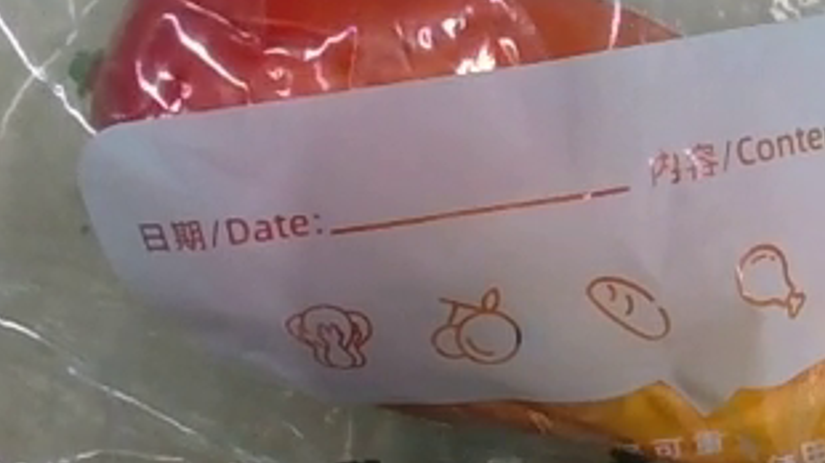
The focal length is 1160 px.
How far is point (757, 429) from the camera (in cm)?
12.4
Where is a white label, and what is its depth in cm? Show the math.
Position in the image: (693, 214)
Edge pixels: (629, 47), (685, 394)
Size in pixels = sqrt((685 - 629)**2 + (394 - 47)**2) = 351 px
Actual size ~ 3.7 cm
Distance = focal length * actual size / size in pixels = 1160 * 3.7 / 351 = 12.2 cm
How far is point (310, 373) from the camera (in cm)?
12.5
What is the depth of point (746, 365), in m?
0.121
